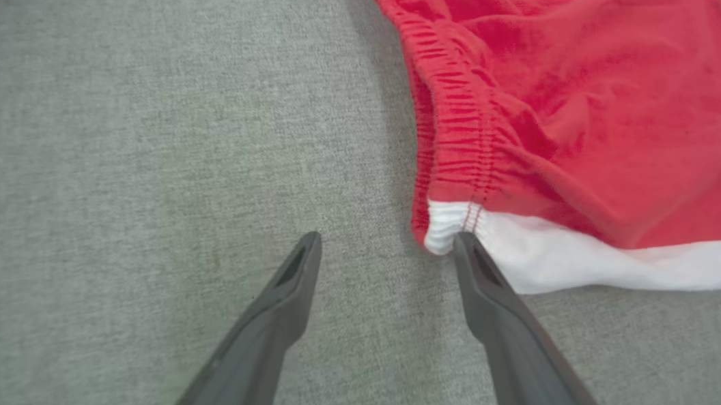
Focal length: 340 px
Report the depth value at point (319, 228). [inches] 4.3 inches
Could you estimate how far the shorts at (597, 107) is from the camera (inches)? 5.1 inches
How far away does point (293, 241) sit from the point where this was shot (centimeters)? 10.9 centimeters
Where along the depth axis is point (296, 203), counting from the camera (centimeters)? 11.2 centimeters
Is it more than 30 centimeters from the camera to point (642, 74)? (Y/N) N
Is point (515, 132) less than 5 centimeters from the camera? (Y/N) N
